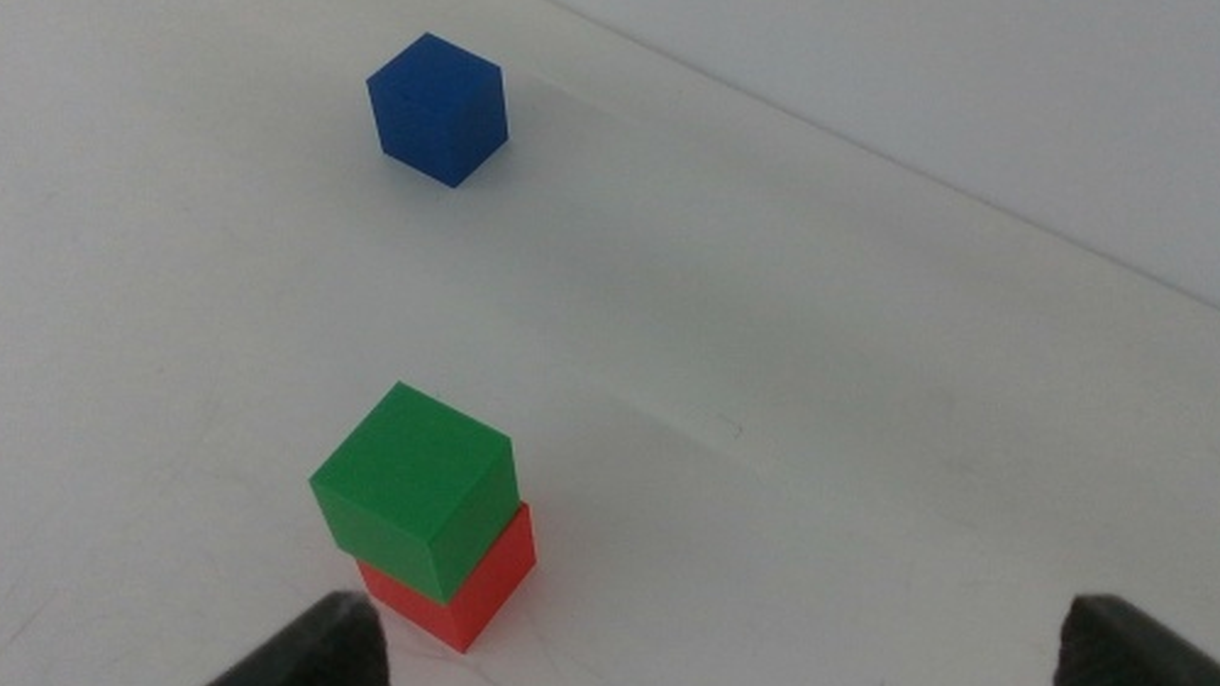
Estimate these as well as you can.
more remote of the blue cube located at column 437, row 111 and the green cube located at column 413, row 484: blue cube
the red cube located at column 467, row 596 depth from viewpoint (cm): 42.6
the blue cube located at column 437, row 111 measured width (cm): 7.8
